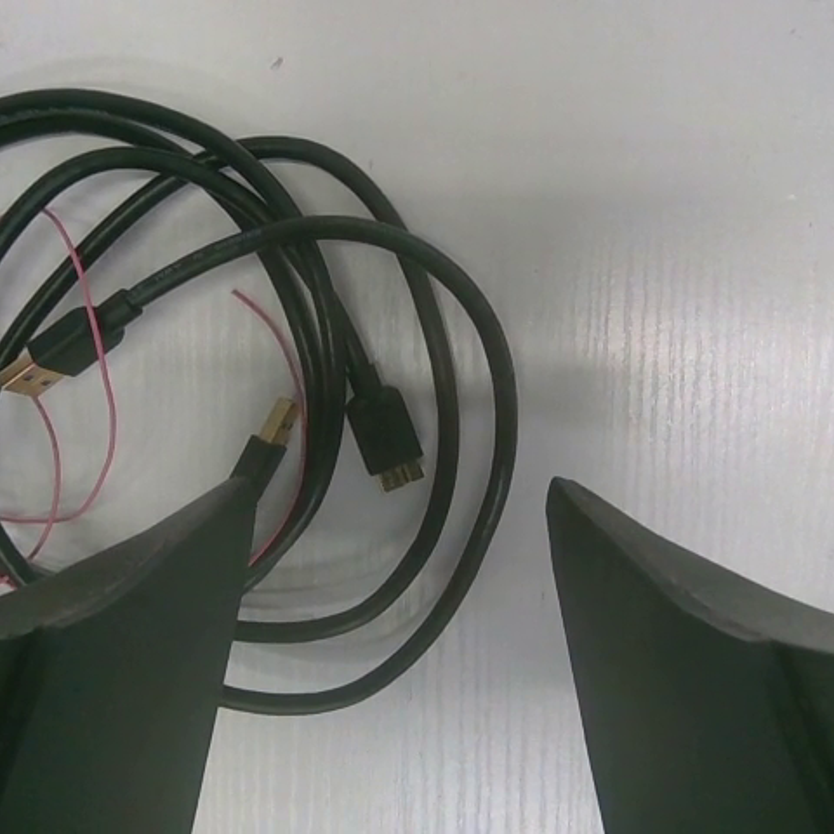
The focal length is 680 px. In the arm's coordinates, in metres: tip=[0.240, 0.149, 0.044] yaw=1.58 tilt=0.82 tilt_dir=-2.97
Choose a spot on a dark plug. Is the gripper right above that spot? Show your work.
Dark plug: at (386, 435)
Where the gripper would land: (416, 482)
Error right in the picture ≈ -0.007 m
Error up in the picture ≈ 0.013 m
Picture right, in the arm's axes = (cos(yaw), sin(yaw)) = (cos(1.58), sin(1.58)) = (-0.009, 1.000)
Picture up, in the arm's axes = (-sin(yaw), cos(yaw)) = (-1.000, -0.009)
Move = error right × picture right + error up × picture up = -0.007 × (-0.009, 1.000) + 0.013 × (-1.000, -0.009) = (-0.013, -0.007) m
Target = tip + move = (0.240, 0.149) + (-0.013, -0.007) = (0.227, 0.142) m
Distance to move = √((-0.013)² + (-0.007)²) = 0.015 m
Lined up (within 0.02 m)? 0.015 < 0.02, so yes
